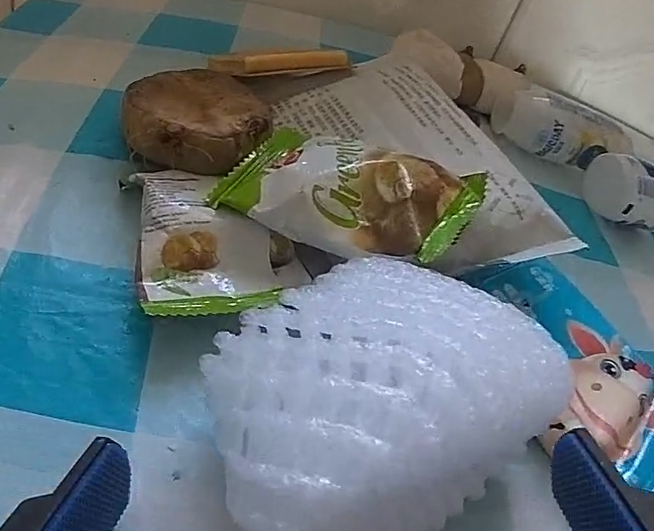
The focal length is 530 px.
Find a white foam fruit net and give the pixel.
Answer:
[381, 408]

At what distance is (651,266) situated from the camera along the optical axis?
0.879ft

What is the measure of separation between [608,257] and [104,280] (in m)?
0.25

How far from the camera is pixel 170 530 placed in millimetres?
113

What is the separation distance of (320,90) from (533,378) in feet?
0.55

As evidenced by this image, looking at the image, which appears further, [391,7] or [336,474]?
[391,7]

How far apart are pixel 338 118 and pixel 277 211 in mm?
77

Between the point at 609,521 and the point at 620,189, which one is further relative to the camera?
the point at 620,189

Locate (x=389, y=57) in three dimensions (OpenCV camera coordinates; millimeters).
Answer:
(32, -109, 259)

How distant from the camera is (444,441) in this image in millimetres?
90

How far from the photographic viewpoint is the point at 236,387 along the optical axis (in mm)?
108

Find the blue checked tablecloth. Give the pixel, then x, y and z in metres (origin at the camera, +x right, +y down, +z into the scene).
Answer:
(22, 332), at (-0.091, 0.019, 0.137)

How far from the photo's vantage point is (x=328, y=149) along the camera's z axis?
17.2cm

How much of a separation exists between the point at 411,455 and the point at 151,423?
77 mm

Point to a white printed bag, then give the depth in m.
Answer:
(416, 119), 0.216 m

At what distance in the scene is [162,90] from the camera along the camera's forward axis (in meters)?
0.20

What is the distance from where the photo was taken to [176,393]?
0.459 ft

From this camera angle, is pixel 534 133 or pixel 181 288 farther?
pixel 534 133

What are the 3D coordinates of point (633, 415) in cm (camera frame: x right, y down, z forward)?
(11.1, 5.3, 16.0)

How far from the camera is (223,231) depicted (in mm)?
162
